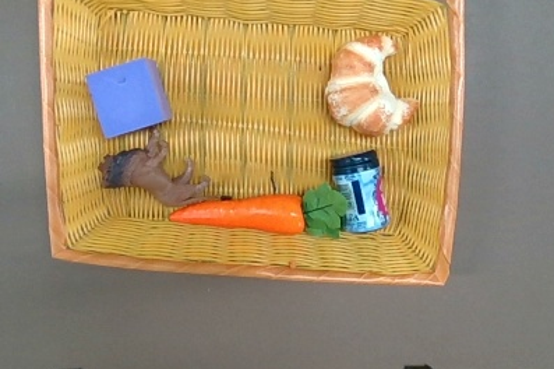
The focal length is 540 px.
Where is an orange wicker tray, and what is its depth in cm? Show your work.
Pixel: (243, 42)
Edge pixels: (43, 112), (461, 135)
Apparent size = √((461 − 43)² + (135 − 112)²) = 419 px
Real size ≈ 39.4 cm
Depth = focal length × real size / apparent size = 540 × 39.4 / 419 = 50.8 cm
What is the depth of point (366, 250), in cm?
55.8
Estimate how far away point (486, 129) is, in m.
0.570
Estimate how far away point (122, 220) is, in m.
0.574
